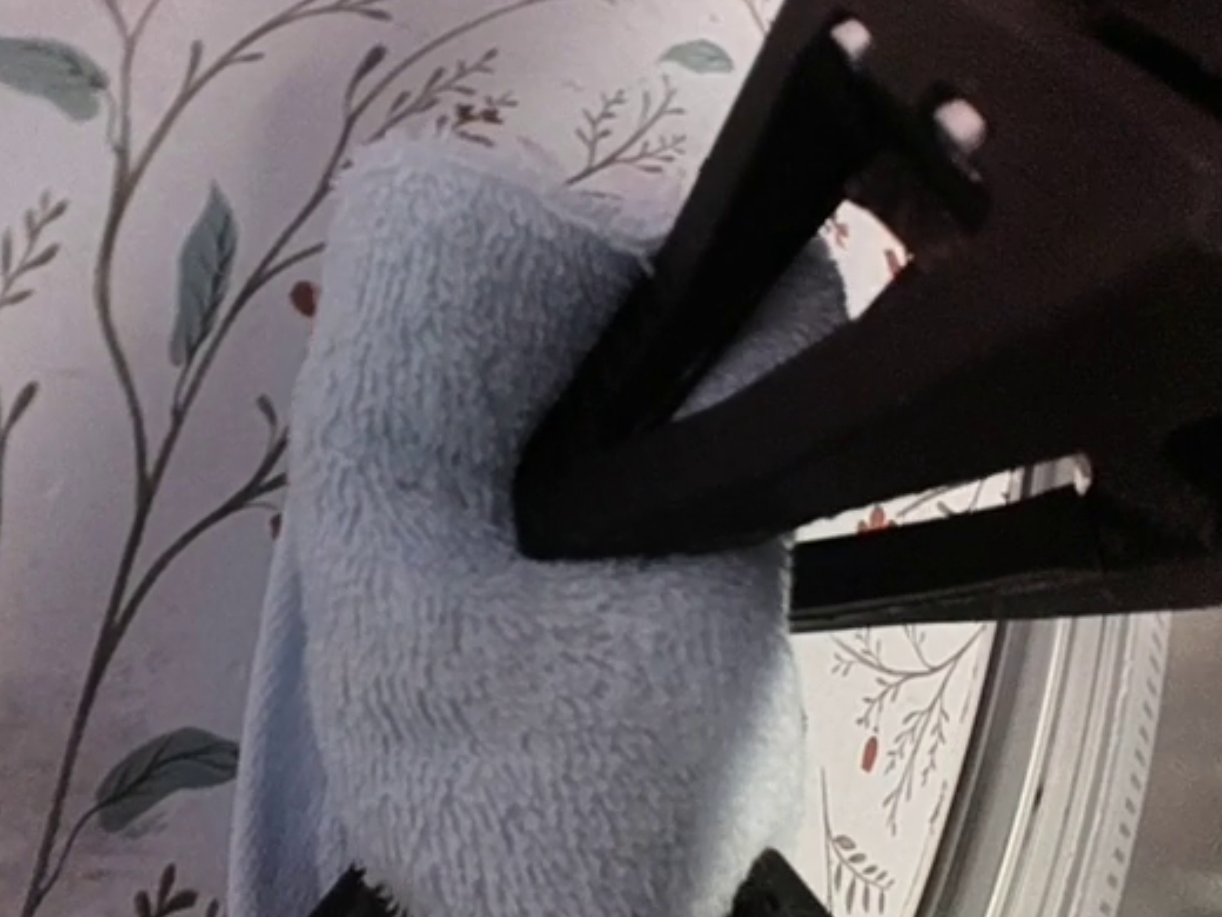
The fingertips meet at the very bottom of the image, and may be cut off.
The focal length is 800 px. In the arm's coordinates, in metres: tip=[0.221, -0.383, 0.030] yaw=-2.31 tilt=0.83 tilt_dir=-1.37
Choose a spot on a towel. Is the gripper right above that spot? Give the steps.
Towel: pixel (551, 751)
Where the gripper would land: (568, 885)
Offset right in the picture ≈ -0.010 m
Offset up in the picture ≈ 0.020 m
Picture right, in the arm's axes = (cos(yaw), sin(yaw)) = (cos(-2.31), sin(-2.31)) = (-0.674, -0.739)
Picture up, in the arm's axes = (-sin(yaw), cos(yaw)) = (0.739, -0.674)
Move = offset right × picture right + offset up × picture up = -0.010 × (-0.674, -0.739) + 0.020 × (0.739, -0.674) = (0.022, -0.006) m
New position = tip + move = (0.221, -0.383) + (0.022, -0.006) = (0.243, -0.389) m
Distance to move = √(0.022² + (-0.006)²) = 0.023 m
Lined up (within 0.02 m)? 0.023 ≥ 0.02, so no
